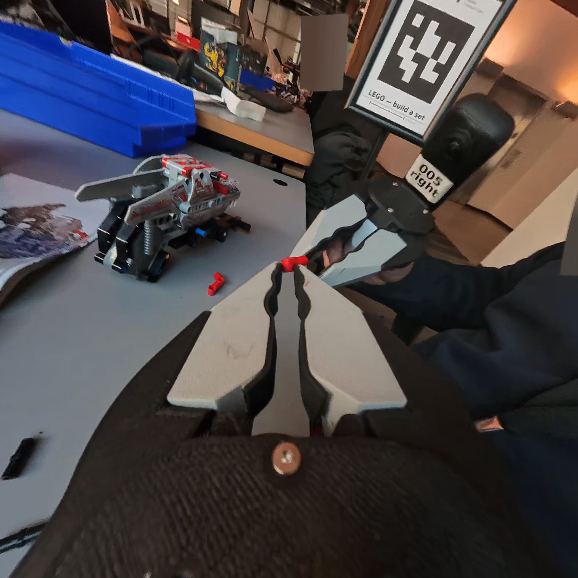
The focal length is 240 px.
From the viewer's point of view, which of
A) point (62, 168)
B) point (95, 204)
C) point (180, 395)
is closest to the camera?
point (180, 395)

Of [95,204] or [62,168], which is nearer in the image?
[95,204]

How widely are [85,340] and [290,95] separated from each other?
3141mm

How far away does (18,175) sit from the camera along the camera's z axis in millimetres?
281

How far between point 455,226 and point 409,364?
483.5 centimetres

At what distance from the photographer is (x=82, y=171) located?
0.333 meters

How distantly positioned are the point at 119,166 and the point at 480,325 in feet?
1.941

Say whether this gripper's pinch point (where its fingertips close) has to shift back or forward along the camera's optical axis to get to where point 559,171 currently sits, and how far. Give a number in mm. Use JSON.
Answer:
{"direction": "forward", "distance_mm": 4391}

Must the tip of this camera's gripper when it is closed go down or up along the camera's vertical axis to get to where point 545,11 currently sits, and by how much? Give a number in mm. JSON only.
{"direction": "up", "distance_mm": 4562}

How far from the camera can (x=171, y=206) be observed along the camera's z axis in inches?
7.91

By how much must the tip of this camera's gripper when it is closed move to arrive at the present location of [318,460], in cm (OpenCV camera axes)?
(0.6, 5.0, -10.3)

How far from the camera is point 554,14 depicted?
13.109 feet

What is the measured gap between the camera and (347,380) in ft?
0.228

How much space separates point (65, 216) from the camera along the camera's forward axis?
254mm

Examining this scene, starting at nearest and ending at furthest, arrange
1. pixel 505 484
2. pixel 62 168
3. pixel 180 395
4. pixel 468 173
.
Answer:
pixel 180 395, pixel 505 484, pixel 468 173, pixel 62 168

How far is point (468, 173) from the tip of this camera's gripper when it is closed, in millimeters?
163

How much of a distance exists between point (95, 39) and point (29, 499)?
1.055 meters

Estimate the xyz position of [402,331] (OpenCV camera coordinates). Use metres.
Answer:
(0.221, 0.083, 0.471)

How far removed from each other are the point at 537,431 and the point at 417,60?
797mm

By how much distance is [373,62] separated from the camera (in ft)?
1.997

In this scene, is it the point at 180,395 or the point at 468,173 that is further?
the point at 468,173

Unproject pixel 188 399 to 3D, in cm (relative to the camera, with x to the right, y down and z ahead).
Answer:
(-2.7, 2.9, 6.5)

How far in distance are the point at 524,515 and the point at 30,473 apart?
0.791ft

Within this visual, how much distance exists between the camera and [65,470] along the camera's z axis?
0.120m

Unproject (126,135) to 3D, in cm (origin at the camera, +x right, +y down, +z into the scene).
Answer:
(-25.9, -24.5, 38.6)

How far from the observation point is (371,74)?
24.38 inches

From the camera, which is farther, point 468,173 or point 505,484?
point 468,173
